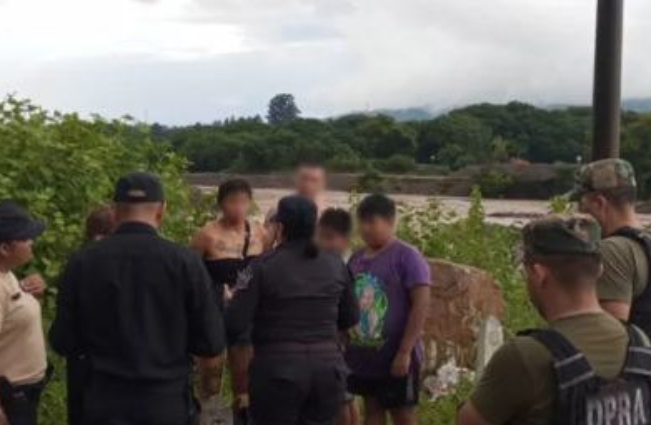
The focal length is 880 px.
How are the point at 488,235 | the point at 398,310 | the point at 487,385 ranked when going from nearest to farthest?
1. the point at 487,385
2. the point at 398,310
3. the point at 488,235

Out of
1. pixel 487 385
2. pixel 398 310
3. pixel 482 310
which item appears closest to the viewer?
pixel 487 385

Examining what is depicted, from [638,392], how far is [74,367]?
2148 millimetres

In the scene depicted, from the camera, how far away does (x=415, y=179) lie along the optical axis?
9644 mm

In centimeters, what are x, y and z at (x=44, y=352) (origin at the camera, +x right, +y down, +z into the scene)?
(-114, 56, 356)

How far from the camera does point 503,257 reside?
8330mm

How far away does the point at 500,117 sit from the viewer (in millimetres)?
16561

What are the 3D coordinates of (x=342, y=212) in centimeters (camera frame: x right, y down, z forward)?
(8, 0, 428)

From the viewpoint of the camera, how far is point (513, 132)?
53.8 ft

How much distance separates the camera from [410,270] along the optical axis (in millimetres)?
4491

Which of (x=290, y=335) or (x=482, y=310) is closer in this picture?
(x=290, y=335)

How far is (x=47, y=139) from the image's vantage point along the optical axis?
19.2 ft

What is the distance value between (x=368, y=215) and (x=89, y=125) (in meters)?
2.69

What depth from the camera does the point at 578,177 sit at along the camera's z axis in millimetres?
3965

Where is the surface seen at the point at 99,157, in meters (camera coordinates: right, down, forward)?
(-1.58, -0.38, 6.13)

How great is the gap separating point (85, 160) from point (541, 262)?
13.3 feet

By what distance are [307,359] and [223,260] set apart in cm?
103

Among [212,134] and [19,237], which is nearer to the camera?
[19,237]

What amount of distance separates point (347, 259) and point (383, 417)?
0.87 metres

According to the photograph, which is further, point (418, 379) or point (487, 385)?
point (418, 379)

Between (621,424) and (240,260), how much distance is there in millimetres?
2551

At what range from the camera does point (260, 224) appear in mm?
4841

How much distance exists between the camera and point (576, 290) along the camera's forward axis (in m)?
2.56
